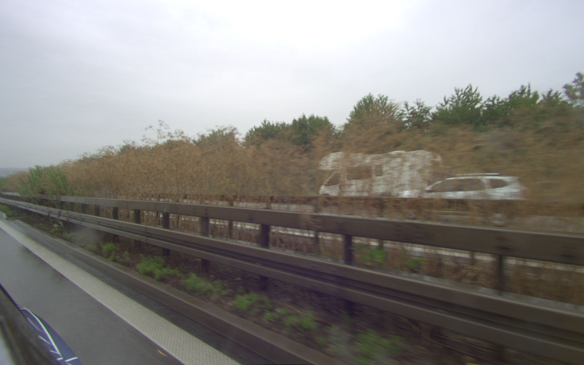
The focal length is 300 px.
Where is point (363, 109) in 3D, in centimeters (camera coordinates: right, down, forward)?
(87, -80, 347)

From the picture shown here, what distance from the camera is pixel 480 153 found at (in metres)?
3.48

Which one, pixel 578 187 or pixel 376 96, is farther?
pixel 376 96

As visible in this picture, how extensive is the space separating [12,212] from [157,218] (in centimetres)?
1315

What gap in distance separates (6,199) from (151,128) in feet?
64.3

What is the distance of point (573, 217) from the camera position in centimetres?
231

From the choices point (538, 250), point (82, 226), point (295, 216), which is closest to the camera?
point (538, 250)

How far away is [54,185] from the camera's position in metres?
12.5

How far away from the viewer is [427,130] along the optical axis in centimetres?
2917

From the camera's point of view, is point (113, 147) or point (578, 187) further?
point (113, 147)

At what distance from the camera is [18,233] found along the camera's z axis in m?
9.78

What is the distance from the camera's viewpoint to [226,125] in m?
5.64

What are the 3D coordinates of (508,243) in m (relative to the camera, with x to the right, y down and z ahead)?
(1.54, 0.42, 2.12)

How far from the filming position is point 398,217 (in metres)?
3.09

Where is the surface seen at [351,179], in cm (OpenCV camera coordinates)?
(87, -3, 411)

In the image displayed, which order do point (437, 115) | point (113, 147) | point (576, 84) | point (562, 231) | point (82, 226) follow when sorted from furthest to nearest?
point (437, 115)
point (82, 226)
point (113, 147)
point (576, 84)
point (562, 231)

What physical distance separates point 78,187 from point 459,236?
12.4 m

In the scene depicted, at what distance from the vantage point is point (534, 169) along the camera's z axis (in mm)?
2609

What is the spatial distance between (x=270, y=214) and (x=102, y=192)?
7903 millimetres

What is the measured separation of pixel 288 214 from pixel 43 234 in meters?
7.49

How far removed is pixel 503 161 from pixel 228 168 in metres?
4.55

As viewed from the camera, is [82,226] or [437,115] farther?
[437,115]

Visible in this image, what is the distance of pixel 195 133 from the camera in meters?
6.07
